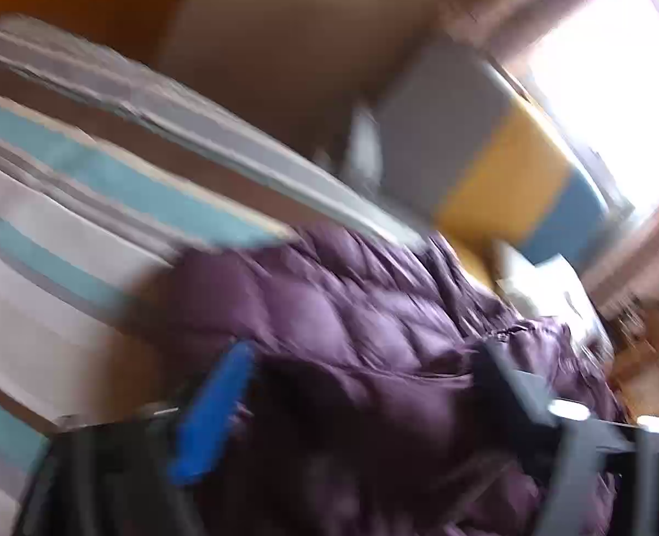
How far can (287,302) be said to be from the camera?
18.8 cm

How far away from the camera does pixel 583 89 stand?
107.2cm

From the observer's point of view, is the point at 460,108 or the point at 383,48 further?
the point at 383,48

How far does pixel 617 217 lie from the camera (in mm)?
1367

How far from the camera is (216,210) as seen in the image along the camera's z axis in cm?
26.5

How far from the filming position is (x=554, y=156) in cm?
99.5

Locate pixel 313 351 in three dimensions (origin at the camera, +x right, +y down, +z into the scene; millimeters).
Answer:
(-9, 45, 178)

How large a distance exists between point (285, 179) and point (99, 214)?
20.0 centimetres

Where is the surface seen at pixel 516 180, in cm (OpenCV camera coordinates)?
(66.0, -30.8, 103.7)

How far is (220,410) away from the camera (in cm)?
8.5

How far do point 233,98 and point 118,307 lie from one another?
133.7 cm

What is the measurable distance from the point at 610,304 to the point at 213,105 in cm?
201.6

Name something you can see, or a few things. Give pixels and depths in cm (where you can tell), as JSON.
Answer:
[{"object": "bed cover", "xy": [32, 217]}, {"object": "jacket", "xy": [359, 304], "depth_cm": 22.9}, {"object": "bright window", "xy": [627, 85]}]

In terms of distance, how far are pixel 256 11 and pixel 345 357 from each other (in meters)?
1.37

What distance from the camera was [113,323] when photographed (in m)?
0.16

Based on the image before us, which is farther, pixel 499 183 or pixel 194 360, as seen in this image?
pixel 499 183

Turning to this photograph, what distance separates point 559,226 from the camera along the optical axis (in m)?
1.14
